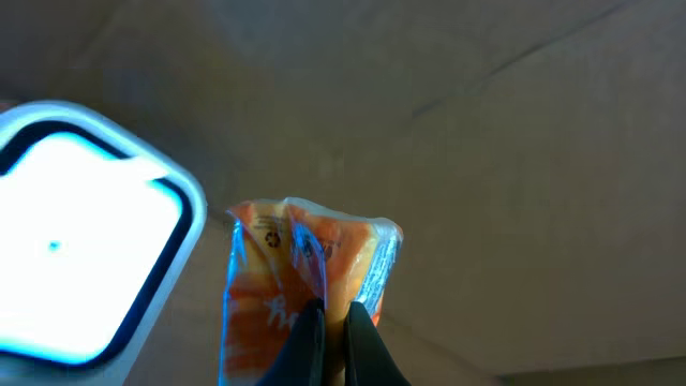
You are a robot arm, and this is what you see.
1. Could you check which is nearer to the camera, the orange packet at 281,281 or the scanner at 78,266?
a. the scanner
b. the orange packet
b
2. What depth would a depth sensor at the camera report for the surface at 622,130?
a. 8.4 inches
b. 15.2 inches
a
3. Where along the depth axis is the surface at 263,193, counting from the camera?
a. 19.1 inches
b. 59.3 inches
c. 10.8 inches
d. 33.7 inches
c
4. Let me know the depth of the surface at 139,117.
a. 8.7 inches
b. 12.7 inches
a
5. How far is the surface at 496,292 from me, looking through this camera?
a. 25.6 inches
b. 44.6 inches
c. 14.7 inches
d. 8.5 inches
c
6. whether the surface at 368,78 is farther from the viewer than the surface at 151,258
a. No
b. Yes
b
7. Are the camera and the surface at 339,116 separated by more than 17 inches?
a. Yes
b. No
b
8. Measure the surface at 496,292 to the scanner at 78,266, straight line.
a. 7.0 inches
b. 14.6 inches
b
